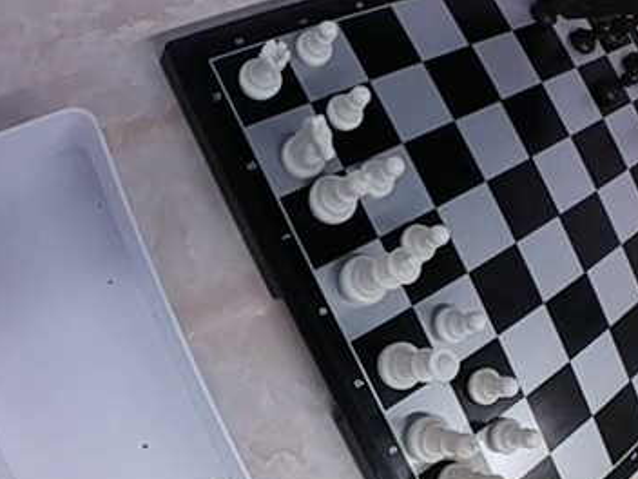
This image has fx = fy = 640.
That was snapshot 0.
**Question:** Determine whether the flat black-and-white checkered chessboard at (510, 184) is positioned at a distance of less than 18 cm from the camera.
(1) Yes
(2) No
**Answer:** 2

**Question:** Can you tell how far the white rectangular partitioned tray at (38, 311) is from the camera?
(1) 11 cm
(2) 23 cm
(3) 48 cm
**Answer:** 2

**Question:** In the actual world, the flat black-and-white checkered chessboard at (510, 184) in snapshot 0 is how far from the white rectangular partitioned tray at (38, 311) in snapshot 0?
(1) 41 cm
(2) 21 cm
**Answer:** 2

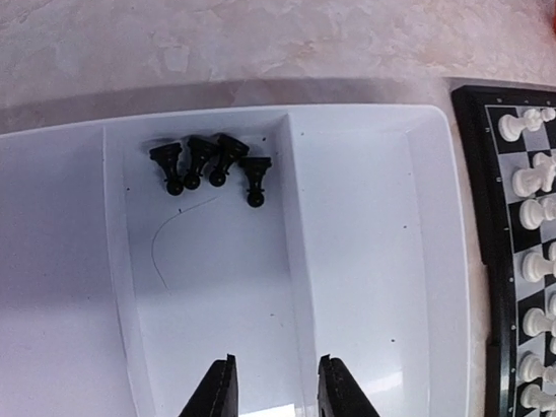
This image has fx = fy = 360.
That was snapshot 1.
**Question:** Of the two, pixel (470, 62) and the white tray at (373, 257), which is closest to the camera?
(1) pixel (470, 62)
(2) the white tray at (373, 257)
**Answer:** 2

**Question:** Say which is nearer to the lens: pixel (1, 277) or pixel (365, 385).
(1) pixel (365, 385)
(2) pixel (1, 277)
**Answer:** 2

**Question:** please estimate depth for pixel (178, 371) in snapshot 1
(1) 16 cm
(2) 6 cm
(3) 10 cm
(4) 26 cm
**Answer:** 1

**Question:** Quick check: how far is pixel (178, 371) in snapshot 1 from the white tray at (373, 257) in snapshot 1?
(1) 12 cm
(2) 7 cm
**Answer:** 1

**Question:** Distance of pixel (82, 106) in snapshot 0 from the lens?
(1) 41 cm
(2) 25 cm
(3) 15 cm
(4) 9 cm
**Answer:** 2

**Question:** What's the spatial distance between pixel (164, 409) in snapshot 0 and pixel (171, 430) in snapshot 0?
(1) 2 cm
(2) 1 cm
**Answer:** 2

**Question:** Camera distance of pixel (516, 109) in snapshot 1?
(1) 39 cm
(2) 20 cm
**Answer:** 2

